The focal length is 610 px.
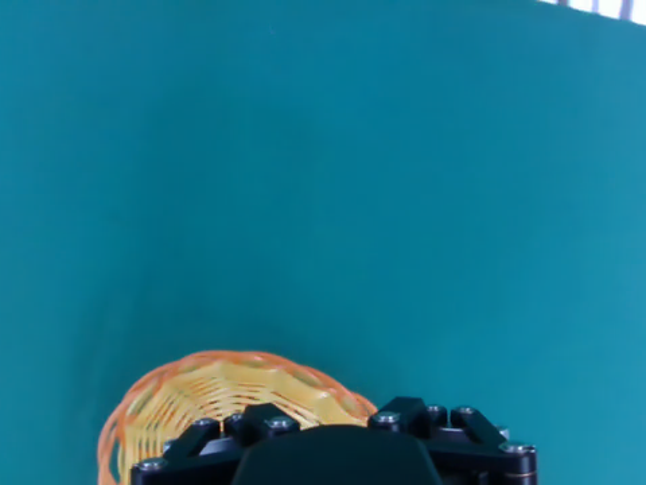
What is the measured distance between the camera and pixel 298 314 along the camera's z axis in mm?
366

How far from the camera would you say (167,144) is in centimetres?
37.1

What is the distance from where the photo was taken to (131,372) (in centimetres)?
36.6

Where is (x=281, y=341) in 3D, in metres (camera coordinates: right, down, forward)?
(-0.025, 0.060, 0.366)

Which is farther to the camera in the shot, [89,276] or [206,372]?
[89,276]

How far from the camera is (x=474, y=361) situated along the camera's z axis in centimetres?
36.4

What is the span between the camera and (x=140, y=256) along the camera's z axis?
36.8cm

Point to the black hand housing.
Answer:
[335, 450]

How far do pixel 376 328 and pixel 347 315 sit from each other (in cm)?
1.9

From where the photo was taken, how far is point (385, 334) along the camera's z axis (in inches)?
14.38

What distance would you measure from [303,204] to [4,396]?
210 mm

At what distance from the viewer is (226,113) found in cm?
37.1

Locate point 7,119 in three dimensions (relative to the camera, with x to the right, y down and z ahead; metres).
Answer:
(-0.189, -0.074, 0.372)

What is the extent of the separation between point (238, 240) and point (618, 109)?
0.244 metres

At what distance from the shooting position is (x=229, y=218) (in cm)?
36.9

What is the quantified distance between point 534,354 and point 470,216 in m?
0.092

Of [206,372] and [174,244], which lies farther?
[174,244]
